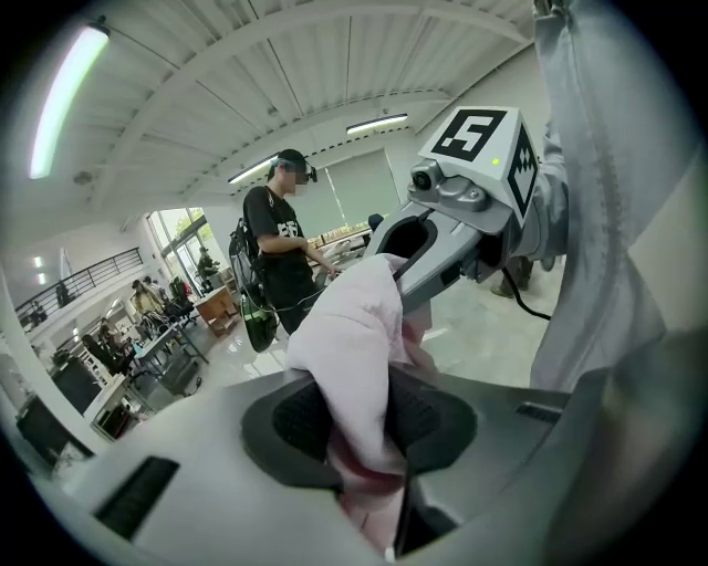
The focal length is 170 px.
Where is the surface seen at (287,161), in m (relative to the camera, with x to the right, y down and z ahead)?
(-0.354, -0.644, 0.744)

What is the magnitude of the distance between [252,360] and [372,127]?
5097mm

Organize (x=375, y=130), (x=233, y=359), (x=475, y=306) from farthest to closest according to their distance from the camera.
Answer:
(x=375, y=130)
(x=233, y=359)
(x=475, y=306)

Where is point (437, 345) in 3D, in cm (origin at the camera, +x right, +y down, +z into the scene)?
(65.1, 49.2, 116.8)

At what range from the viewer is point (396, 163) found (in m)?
3.912

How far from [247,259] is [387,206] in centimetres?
446.9

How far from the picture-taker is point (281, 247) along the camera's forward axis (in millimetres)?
768

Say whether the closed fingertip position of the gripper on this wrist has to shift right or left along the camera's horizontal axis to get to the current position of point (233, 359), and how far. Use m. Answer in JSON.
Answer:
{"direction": "left", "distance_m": 1.614}

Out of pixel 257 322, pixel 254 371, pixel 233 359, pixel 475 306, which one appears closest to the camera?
pixel 257 322

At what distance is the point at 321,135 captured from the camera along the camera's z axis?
2.816 meters

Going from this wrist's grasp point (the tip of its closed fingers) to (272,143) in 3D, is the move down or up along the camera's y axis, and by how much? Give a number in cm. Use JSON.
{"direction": "up", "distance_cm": 235.3}

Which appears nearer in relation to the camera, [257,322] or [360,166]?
[257,322]

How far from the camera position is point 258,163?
236.9cm

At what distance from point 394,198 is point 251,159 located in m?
3.647

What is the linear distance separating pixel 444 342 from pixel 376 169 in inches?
181.38

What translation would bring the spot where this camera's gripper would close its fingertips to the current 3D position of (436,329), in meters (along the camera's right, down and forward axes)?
(0.696, 0.354, 1.193)

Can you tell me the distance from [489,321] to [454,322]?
11.89 inches

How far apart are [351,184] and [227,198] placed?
3.433 meters

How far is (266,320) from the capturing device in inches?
35.48

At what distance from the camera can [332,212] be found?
448.8 cm

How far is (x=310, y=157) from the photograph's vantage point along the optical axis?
146.75 inches

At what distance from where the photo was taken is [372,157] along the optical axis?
394.3cm

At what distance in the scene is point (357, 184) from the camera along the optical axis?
4.212m

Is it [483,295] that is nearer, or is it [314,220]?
[483,295]

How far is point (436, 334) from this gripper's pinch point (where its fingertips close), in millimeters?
1391

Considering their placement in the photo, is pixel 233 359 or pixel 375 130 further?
pixel 375 130

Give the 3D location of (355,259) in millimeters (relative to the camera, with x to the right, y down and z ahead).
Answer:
(17, -184, 1327)
